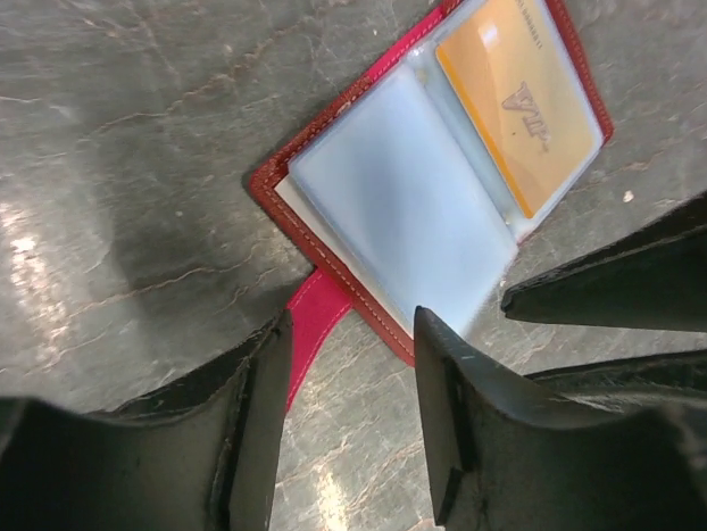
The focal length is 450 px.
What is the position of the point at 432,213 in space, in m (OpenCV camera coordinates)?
(0.031, -0.020, 0.174)

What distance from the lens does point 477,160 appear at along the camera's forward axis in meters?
0.18

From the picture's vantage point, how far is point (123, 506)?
0.05 meters

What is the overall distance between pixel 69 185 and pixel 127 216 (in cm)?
1.7

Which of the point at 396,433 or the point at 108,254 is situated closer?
the point at 108,254

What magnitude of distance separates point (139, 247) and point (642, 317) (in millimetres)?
159

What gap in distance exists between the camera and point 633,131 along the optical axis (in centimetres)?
23.6

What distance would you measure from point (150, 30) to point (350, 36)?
6.7 centimetres

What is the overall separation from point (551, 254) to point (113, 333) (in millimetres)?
195

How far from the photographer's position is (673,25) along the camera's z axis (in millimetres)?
238

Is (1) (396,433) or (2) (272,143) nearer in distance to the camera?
(2) (272,143)

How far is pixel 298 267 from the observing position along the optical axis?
16.4cm

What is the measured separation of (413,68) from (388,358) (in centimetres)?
11.5

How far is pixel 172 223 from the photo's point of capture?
0.14 meters

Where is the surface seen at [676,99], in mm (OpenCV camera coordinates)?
(184, -95, 249)

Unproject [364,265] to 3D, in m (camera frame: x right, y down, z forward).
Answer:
(0.004, 0.000, 0.164)

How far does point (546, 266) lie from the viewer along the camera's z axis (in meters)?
0.22

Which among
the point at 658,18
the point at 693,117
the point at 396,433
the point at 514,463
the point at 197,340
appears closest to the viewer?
the point at 514,463

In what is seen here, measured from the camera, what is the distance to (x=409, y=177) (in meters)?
0.17

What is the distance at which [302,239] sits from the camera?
0.16 metres

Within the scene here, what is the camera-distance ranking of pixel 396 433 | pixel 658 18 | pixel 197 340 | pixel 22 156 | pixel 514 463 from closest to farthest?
pixel 514 463
pixel 22 156
pixel 197 340
pixel 396 433
pixel 658 18

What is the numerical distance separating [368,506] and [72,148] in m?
0.18

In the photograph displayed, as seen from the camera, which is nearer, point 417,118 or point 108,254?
point 108,254
